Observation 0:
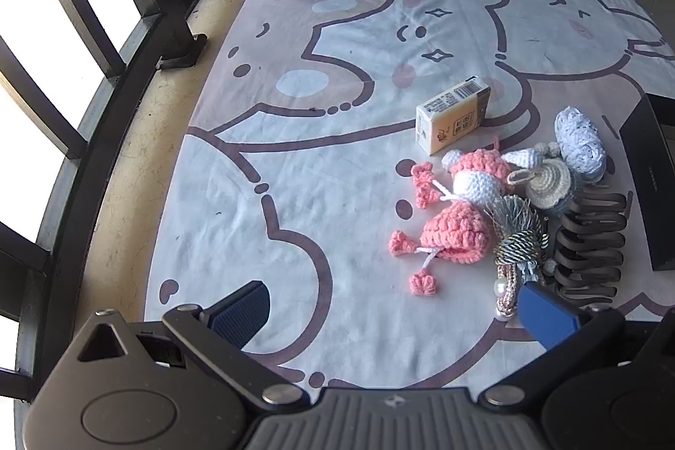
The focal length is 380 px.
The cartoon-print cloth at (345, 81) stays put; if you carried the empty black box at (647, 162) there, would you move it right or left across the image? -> left
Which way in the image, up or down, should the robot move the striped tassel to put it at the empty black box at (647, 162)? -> up
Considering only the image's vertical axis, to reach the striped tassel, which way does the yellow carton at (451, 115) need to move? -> down
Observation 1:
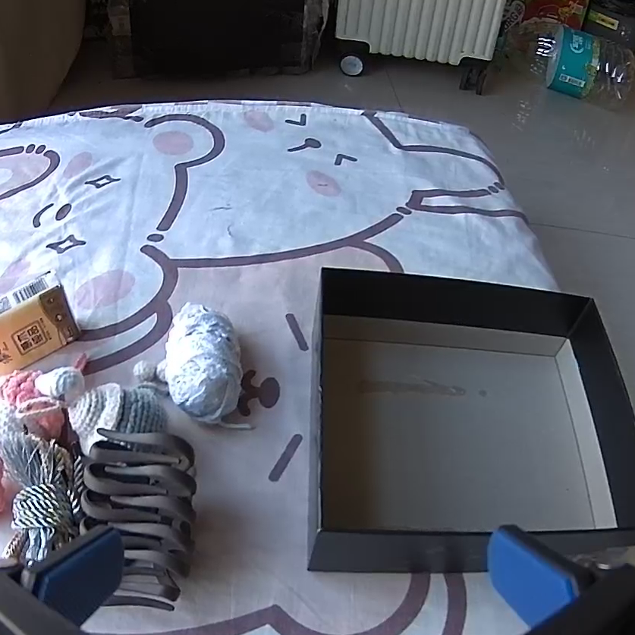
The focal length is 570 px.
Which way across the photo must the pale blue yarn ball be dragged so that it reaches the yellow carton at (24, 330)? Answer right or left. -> left
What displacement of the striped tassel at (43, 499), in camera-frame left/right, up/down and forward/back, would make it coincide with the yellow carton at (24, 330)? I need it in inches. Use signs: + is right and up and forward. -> [-1.8, 4.0, 2.5]
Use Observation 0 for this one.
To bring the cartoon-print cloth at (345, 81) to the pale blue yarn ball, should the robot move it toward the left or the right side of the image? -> right
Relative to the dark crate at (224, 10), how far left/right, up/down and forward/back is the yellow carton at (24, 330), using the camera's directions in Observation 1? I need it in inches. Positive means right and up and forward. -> [-1.3, -26.9, -21.1]
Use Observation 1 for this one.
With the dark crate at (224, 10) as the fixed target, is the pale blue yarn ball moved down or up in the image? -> up
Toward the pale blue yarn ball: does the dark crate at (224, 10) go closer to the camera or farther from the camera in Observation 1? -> closer
